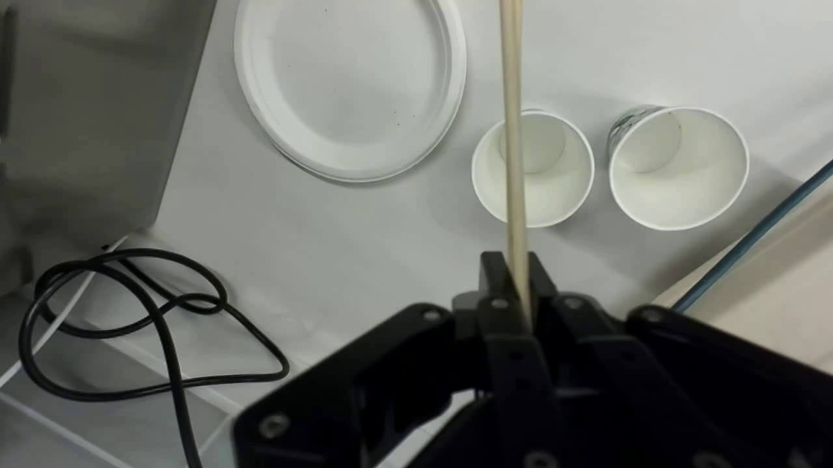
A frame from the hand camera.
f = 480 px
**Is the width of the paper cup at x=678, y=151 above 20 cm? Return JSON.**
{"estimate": false}

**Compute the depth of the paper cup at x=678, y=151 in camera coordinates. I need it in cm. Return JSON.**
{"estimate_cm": 41.8}

